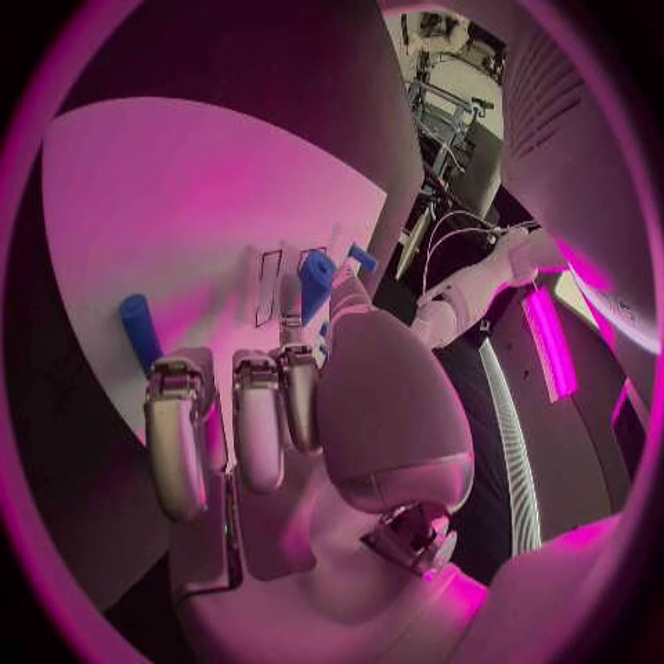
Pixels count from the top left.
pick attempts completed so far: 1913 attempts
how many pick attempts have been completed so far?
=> 1913 attempts have been completed so far.
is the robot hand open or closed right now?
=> the hand looks open, with its fingers extended.
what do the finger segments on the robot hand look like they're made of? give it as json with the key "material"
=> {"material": "metal or hard plastic"}
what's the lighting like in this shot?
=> dim with a strong pink-magenta tint
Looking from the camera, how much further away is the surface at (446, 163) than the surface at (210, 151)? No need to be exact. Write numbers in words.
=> Ninety centimetres.
